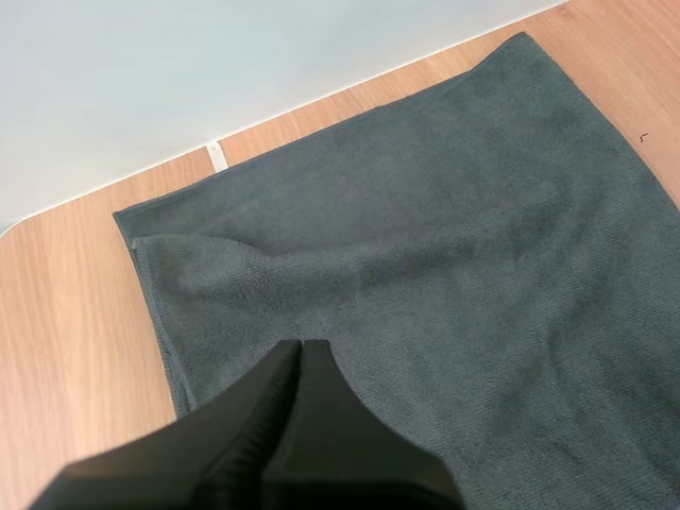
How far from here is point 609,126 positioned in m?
0.310

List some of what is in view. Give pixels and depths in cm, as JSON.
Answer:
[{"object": "towel", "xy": [478, 265], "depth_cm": 29.2}, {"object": "soft ridge", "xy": [227, 271], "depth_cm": 30.6}]

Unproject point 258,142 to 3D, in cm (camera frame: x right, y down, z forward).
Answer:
(-7.6, -9.4, 35.3)

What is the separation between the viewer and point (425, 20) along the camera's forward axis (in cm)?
32.9

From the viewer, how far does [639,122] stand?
32.3 cm

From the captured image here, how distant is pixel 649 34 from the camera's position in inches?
13.72

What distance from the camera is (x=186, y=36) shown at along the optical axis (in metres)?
0.264

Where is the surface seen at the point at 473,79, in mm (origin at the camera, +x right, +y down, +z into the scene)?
(105, -144, 341)

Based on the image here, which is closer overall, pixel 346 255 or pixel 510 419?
pixel 510 419

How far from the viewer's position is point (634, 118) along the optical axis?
0.325 meters

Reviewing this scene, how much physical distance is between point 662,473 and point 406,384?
155 millimetres

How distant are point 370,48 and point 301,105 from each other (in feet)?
0.247

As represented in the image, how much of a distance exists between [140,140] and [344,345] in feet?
0.744

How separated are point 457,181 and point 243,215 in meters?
0.169

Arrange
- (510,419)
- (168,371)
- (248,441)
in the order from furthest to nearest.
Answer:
(168,371) > (510,419) > (248,441)

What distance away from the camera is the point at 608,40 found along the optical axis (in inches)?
13.81

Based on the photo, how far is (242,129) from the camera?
35.9cm

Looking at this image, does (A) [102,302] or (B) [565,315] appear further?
(A) [102,302]
